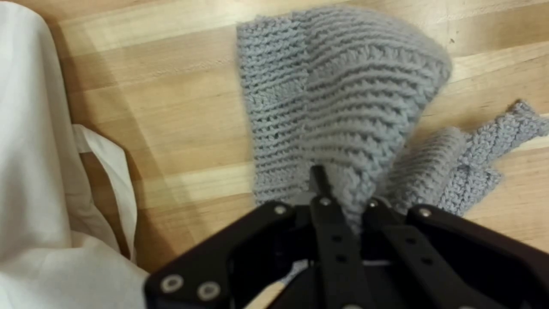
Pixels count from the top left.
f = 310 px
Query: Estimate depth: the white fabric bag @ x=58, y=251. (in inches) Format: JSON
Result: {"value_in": 8.4}
